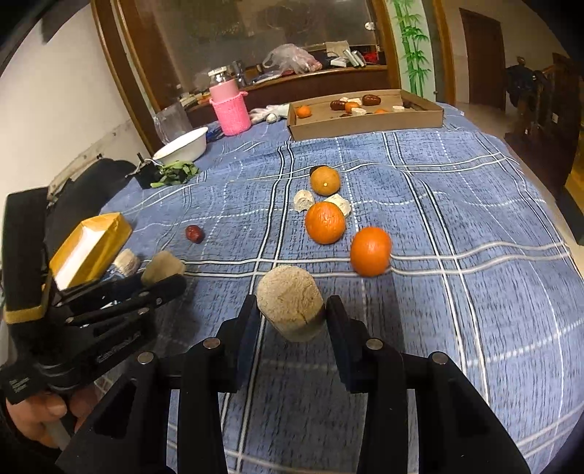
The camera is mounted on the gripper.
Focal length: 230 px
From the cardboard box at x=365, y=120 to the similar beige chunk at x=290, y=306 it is 35 cm.
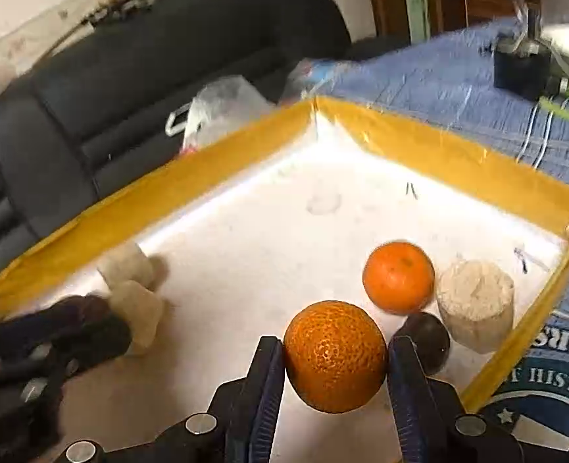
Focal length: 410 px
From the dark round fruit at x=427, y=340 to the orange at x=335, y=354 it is 7 cm.
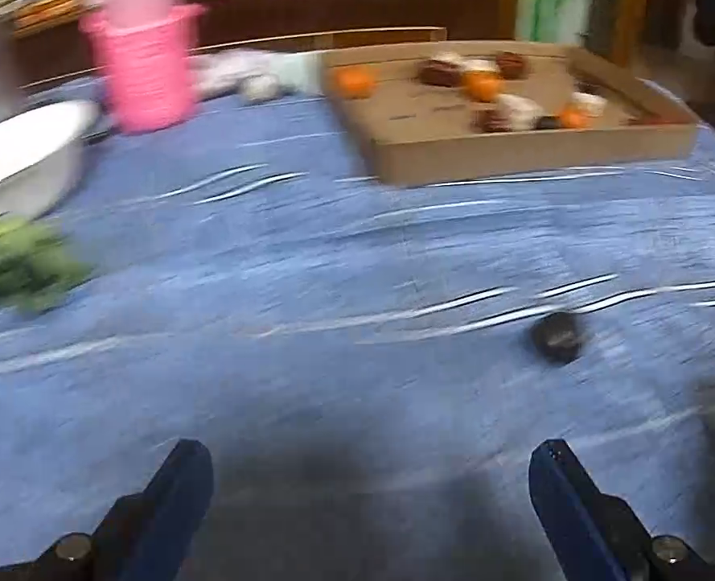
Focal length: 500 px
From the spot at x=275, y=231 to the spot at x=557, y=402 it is 17 cm.
